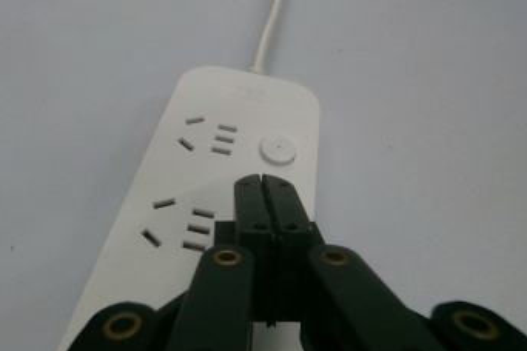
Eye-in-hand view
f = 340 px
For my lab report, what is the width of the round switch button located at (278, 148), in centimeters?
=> Something like 1.4 cm.
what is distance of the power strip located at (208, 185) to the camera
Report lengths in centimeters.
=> 12.5 cm from the camera.
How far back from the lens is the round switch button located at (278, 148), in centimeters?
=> Approximately 13.6 cm.
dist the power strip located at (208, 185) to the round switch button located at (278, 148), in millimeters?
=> My estimate is 33 mm.
